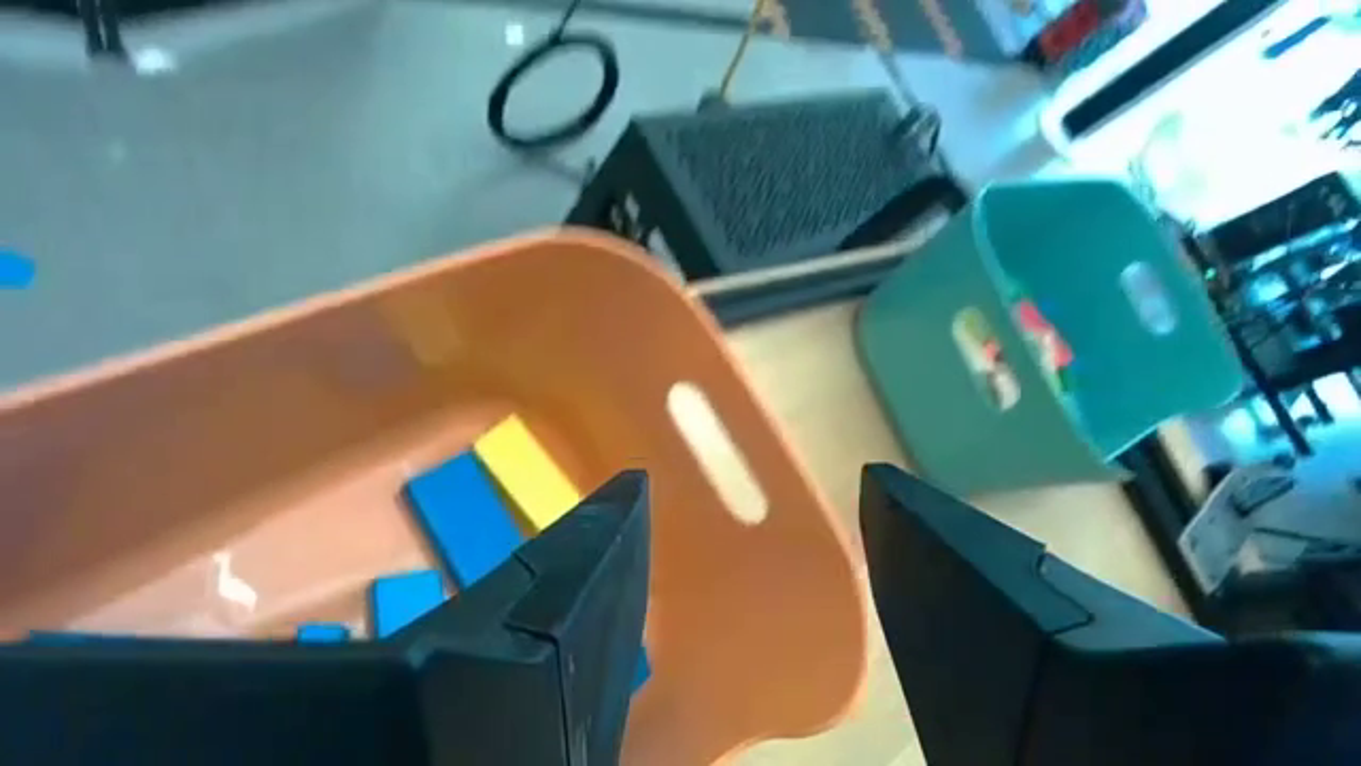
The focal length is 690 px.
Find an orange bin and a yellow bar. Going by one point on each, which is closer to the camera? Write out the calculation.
Orange bin: pixel (209, 460), depth ≈ 20.9 cm
Yellow bar: pixel (536, 486), depth ≈ 29.9 cm
Comparison: 20.9 < 29.9
Closer to the camera: orange bin
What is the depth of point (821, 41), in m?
2.137
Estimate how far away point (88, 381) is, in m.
0.145
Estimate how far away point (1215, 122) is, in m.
2.734
